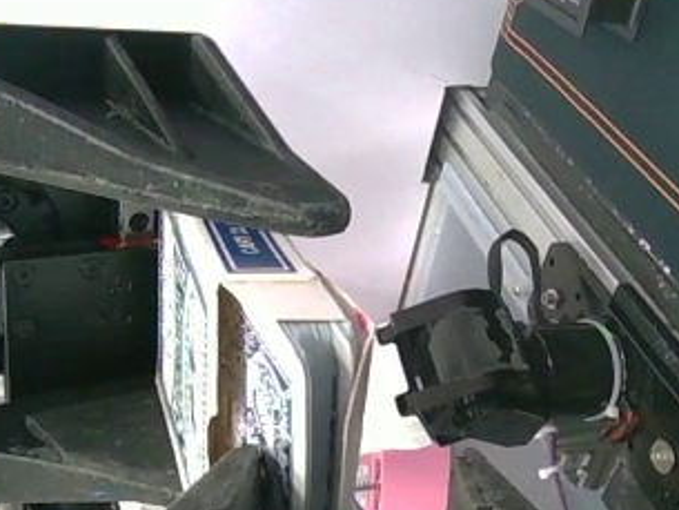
Compared to the surface at x=664, y=108, how much farther from the lens is the surface at x=441, y=41? (Unit: cm) Answer in JSON.

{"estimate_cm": 22.9}

Camera distance of the surface at x=294, y=188? (Unit: cm) Answer in JSON.

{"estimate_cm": 17.3}

Which has the larger depth value, the surface at x=105, y=419 or the surface at x=668, y=350? Answer in JSON.

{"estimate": "surface at x=668, y=350"}

